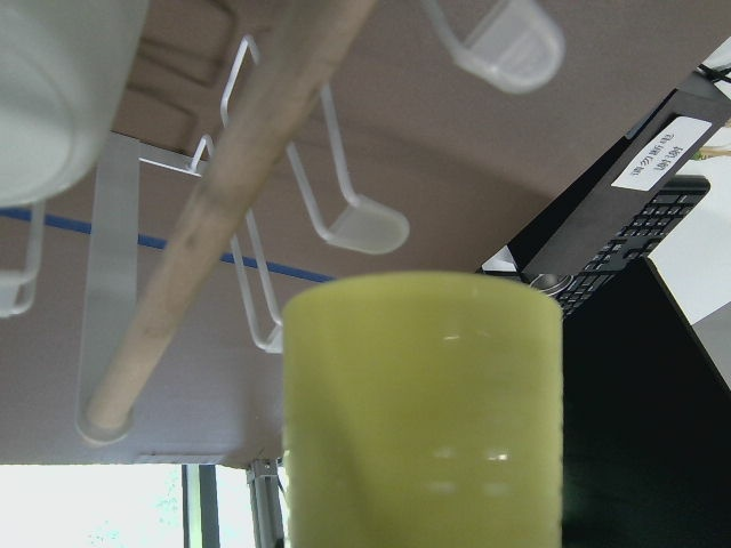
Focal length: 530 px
> checking depth order, pixel column 471, row 97 or the yellow-green cup at pixel column 423, row 411 nearer the camera? Tell me briefly.
The yellow-green cup at pixel column 423, row 411 is the nearer one.
> checking depth order, pixel column 699, row 273 or pixel column 144, row 101 nearer the camera? Tell me briefly.
Pixel column 144, row 101 is the nearer one.
> checking depth order, pixel column 31, row 106 or pixel column 73, row 400 nearer the camera? Tell me briefly.
Pixel column 31, row 106 is the nearer one.
> checking depth order, pixel column 576, row 510 or pixel column 16, row 55 nearer the camera? Tell me briefly.
Pixel column 16, row 55 is the nearer one.
> Could you work out the distance between pixel column 144, row 101 and pixel column 31, row 106? A rough figure will do. Tell me briefly.
0.19 m
> For the log: distance between pixel column 471, row 97 and the yellow-green cup at pixel column 423, row 411? A rough figure will do. Tell me briefly.
Best guess: 0.27 m.
